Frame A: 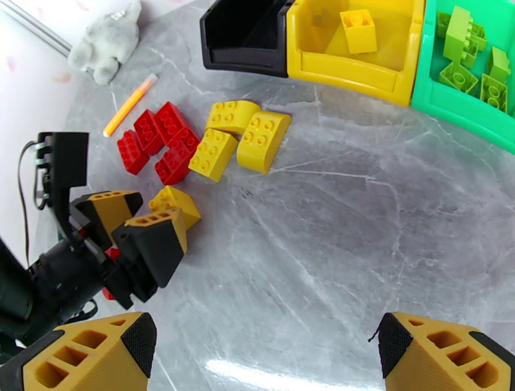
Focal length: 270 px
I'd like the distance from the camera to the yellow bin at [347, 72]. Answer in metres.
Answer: 0.209
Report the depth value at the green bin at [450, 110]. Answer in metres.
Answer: 0.167
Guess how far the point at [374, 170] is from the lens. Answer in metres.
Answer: 0.218
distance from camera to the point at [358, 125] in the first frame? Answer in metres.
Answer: 0.234
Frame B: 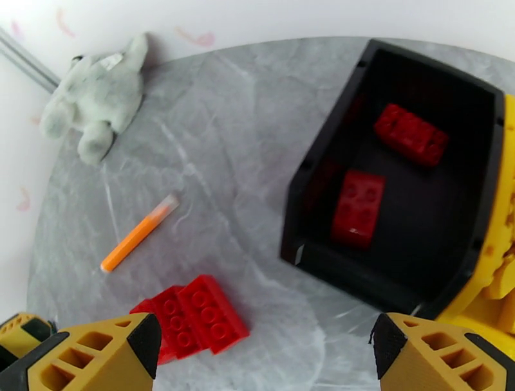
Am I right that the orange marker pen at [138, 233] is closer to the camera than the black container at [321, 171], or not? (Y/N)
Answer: N.
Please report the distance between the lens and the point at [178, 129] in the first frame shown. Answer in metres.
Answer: 0.299
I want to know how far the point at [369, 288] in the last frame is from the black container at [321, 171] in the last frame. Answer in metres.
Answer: 0.081
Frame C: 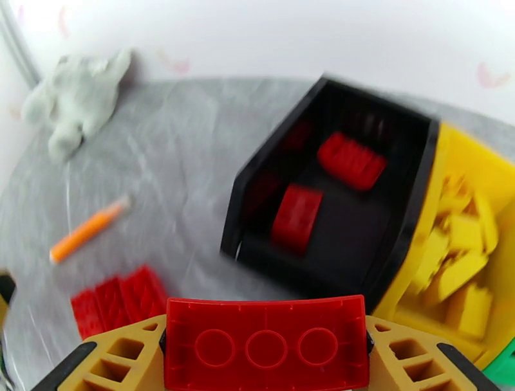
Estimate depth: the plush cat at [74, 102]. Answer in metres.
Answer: 0.302
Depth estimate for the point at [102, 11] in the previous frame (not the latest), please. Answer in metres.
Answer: 0.272
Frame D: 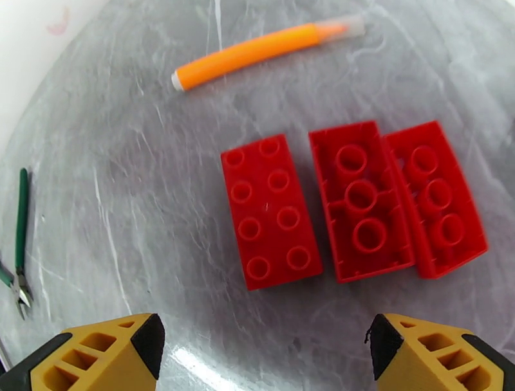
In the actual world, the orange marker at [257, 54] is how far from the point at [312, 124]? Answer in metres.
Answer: 0.059
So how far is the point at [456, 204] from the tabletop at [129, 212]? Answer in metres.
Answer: 0.176
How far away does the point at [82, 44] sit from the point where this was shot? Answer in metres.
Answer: 0.249
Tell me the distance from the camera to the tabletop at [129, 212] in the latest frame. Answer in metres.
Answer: 0.153
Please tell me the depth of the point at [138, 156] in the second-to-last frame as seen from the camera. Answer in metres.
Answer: 0.316
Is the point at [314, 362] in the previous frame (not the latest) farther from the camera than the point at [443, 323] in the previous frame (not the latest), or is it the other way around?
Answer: point at [443, 323] in the previous frame (not the latest)
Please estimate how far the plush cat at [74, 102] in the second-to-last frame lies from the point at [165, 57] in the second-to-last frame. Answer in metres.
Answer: 0.160
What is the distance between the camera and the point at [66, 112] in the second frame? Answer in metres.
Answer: 0.278
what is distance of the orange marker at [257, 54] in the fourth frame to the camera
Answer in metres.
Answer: 0.153
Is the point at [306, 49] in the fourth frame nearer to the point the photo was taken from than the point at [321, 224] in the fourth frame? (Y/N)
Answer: N.
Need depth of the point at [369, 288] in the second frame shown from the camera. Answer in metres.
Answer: 0.157
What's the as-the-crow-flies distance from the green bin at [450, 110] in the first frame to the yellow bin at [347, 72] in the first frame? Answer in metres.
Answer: 0.096
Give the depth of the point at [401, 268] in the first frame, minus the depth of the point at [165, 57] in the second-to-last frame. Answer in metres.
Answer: -0.179
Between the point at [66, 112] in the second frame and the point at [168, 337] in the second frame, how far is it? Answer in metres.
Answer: 0.312
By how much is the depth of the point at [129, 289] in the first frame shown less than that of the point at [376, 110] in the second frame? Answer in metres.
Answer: 0.040
